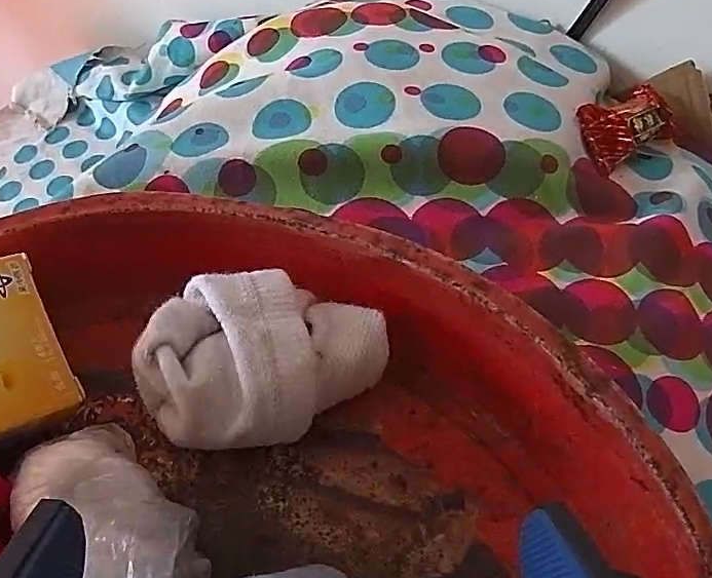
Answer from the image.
### Check: the red candy wrapper seen at column 624, row 125 nearer than 0.47 m to camera?
(A) No
(B) Yes
B

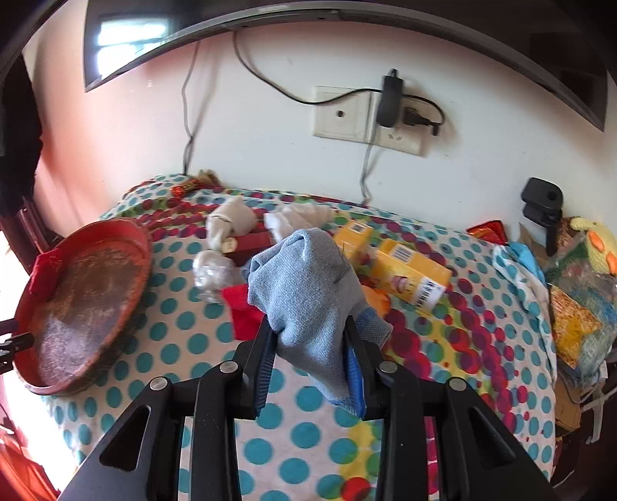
### Check: the dotted bed seen at column 185, row 339 nearer than 0.3 m to camera?
(A) Yes
(B) No
A

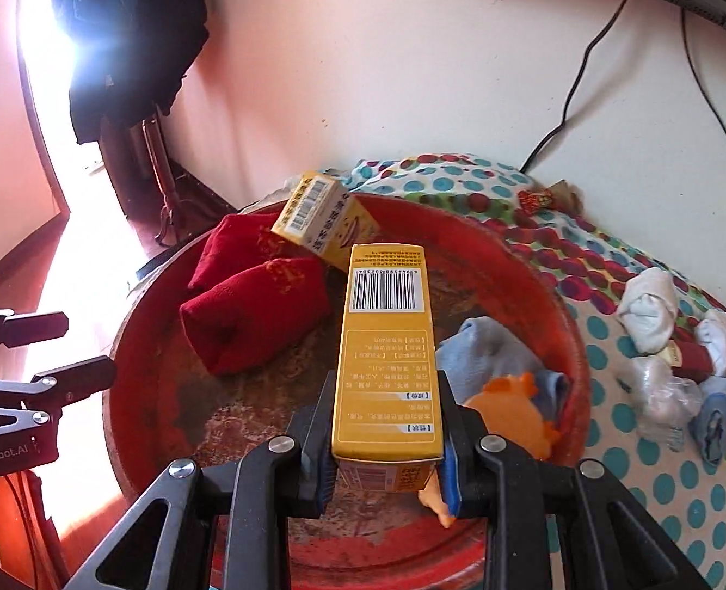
### Check: the long yellow cardboard box seen at column 387, row 351 nearer than 0.05 m to camera?
(A) Yes
(B) No
B

